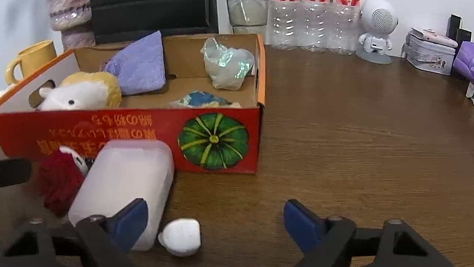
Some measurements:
Suppose a detector swapped the horizontal pixel positions of the crumpled iridescent wrapper and the white robot-shaped speaker, with x growing rightward. Would the x-value it gives the crumpled iridescent wrapper be too small or too large? -> too large
If a slot were just wide enough for the crumpled iridescent wrapper to pass through, could the small white earbud-like case @ 181,237 pass through it too? -> yes
Suppose a robot labels objects in order along a horizontal pass, and the white robot-shaped speaker gets an earlier label than the crumpled iridescent wrapper. Did it start at the left or right? -> right
Suppose the robot's fingers can barely span the crumpled iridescent wrapper. Would they span the small white earbud-like case @ 181,237? -> yes
Which direction of camera yaw, left or right, would bring the folded lilac cloth @ 142,65 closer to the middle of the image? -> left
From which side should air be blown at the folded lilac cloth @ 142,65 to move it away from the photo's middle, right or left? -> right
